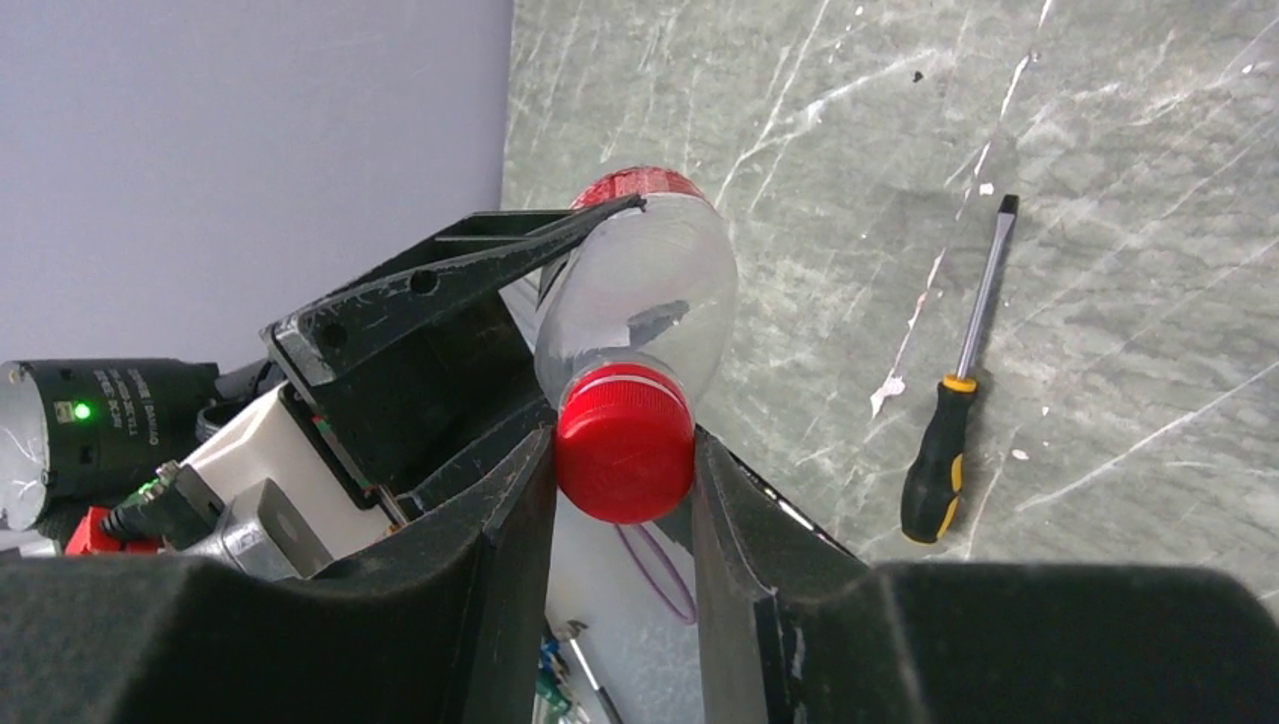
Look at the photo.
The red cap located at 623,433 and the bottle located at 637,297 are 68 millimetres apart.
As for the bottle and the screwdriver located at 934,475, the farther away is the screwdriver.
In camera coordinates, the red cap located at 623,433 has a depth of 133 millimetres.
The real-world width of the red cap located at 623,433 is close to 28 millimetres.
